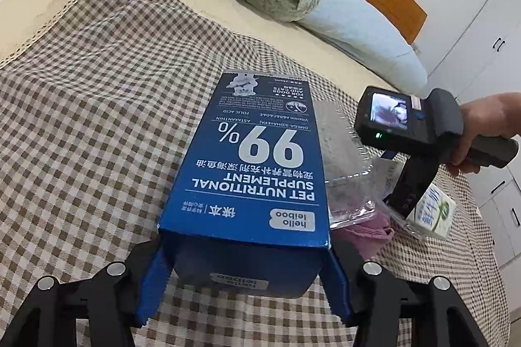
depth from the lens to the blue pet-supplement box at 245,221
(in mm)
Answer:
85 mm
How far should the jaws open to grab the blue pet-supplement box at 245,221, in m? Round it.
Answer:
0.06 m
